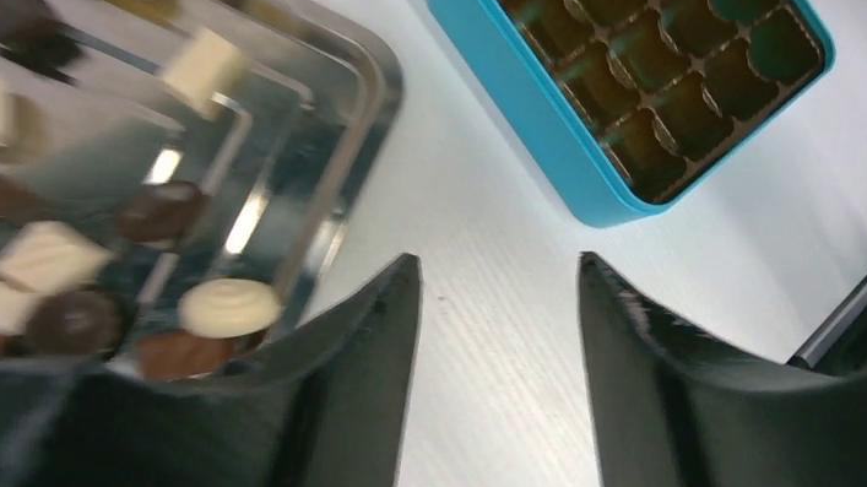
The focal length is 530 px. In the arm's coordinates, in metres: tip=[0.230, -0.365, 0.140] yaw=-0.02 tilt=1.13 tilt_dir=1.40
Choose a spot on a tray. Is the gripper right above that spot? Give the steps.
Tray: at (671, 42)
Where the gripper would land: (424, 290)
Error right in the picture ≈ 0.126 m
Error up in the picture ≈ 0.135 m
Picture right, in the arm's axes = (cos(yaw), sin(yaw)) = (cos(-0.02), sin(-0.02)) = (1.000, -0.020)
Picture up, in the arm's axes = (-sin(yaw), cos(yaw)) = (0.020, 1.000)
Move = error right · picture right + error up · picture up = 0.126 · (1.000, -0.020) + 0.135 · (0.020, 1.000) = (0.129, 0.132) m
Goal = tip + move = (0.230, -0.365) + (0.129, 0.132) = (0.359, -0.233) m
Length of the move = √(0.129² + 0.132²) = 0.185 m
Lined up (within 0.02 m)? 0.185 ≥ 0.02, so no
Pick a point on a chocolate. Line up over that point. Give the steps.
Chocolate: at (158, 214)
Where the gripper would land: (424, 290)
Error right in the picture ≈ -0.119 m
Error up in the picture ≈ 0.031 m
Picture right, in the arm's axes = (cos(yaw), sin(yaw)) = (cos(-0.02), sin(-0.02)) = (1.000, -0.020)
Picture up, in the arm's axes = (-sin(yaw), cos(yaw)) = (0.020, 1.000)
Move = error right · picture right + error up · picture up = -0.119 · (1.000, -0.020) + 0.031 · (0.020, 1.000) = (-0.118, 0.033) m
Goal = tip + move = (0.230, -0.365) + (-0.118, 0.033) = (0.112, -0.332) m
Length of the move = √((-0.118)² + 0.033²) = 0.123 m
Lined up before the move (within 0.02 m)? 0.123 ≥ 0.02, so no
